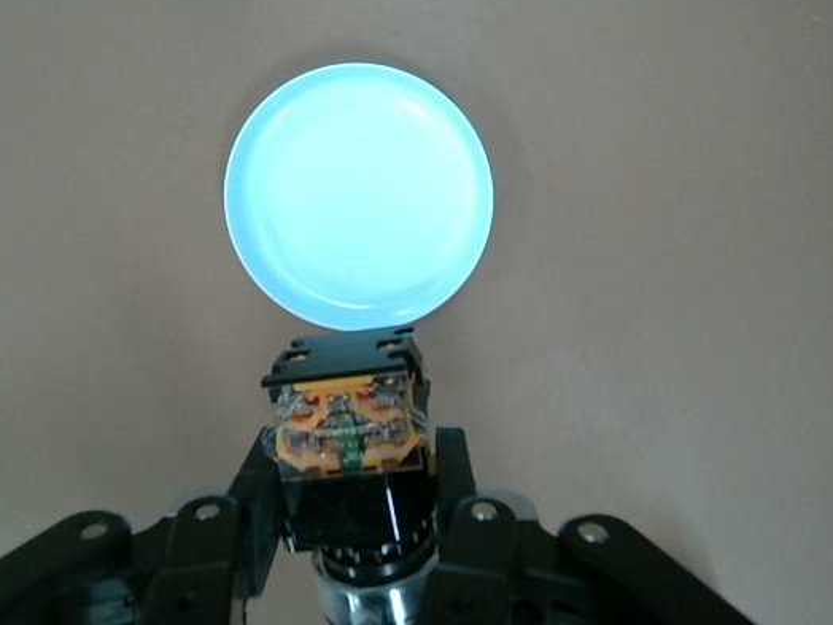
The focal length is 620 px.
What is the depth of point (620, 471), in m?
0.485
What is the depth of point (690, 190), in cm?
44.2
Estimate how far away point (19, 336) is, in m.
0.465
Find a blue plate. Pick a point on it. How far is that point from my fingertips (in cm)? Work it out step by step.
Where the fingertips would meet: pixel (360, 483), depth ~ 16.4 cm
Blue plate: pixel (360, 186), depth ~ 44.0 cm
Forward = object depth - fingertip depth = 44.0 - 16.4 = 27.6 cm
Right of the fingertips ~ -1.8 cm
Down from the fingertips ~ -10.7 cm
Total distance = sqrt(forward**2 + right**2 + down**2) = sqrt(27.6**2 + (-1.8)**2 + (-10.7)**2) = 29.7 cm
